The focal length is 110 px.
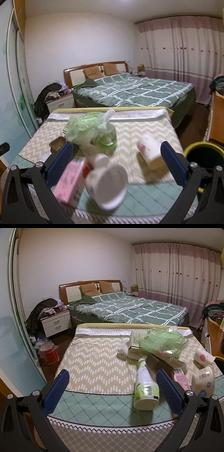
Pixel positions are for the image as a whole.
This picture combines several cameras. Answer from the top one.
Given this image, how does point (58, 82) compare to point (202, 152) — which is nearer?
point (202, 152)

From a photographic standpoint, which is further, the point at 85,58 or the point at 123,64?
the point at 123,64

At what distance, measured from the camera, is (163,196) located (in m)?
0.152

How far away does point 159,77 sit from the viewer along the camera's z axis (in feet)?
9.683

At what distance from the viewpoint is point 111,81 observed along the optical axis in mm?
2359

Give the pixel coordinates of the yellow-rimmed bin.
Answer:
(207, 158)

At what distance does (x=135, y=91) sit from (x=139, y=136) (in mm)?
1194

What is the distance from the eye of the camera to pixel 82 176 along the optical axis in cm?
20.0

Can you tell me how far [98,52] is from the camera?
2.520m

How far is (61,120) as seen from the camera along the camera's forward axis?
1.712 feet

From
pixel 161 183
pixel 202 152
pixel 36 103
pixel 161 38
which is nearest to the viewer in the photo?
pixel 161 183

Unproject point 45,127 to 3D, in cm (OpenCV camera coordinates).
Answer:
(-35.1, 7.8, 46.9)

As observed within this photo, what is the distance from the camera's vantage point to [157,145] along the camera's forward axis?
23.2cm

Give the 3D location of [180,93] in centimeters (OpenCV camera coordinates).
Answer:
(92.9, -25.0, 121.4)

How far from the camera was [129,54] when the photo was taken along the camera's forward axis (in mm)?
3095

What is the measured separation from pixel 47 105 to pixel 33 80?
76.2cm

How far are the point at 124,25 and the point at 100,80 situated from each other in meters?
2.306

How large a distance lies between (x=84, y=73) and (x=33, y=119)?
5.151 feet
